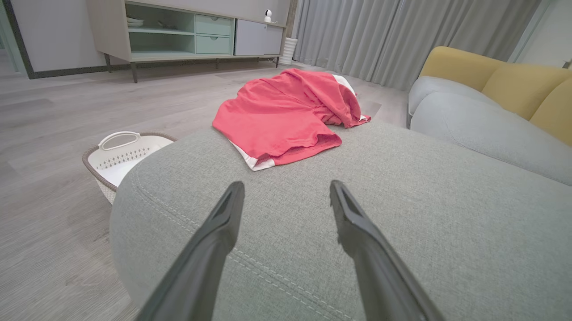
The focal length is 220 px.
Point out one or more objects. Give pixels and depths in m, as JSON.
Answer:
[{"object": "basket", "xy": [120, 154], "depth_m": 0.655}, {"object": "sofa", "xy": [492, 76], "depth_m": 2.077}, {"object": "garment", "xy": [286, 116], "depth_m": 0.384}]

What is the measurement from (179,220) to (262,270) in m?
0.098

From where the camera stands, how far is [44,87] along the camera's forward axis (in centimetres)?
120.0

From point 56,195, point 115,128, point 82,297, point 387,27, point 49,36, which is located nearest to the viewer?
point 82,297

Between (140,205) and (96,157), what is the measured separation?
49.5cm

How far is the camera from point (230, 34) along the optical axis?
6.589ft

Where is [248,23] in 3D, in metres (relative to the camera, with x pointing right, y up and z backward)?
(-0.371, 1.452, -2.124)

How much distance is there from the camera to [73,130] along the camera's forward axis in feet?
2.945

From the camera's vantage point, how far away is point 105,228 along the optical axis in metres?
0.564

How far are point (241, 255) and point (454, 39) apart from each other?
3.906 metres

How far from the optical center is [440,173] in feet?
0.993

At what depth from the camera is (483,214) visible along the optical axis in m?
0.241

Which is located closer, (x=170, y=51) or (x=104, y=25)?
(x=104, y=25)

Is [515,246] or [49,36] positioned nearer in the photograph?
[515,246]

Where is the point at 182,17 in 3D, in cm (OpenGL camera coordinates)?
(-81.7, 120.5, -166.6)

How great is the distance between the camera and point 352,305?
16.6cm

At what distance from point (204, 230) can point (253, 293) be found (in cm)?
13.4

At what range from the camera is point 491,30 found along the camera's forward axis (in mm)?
2574
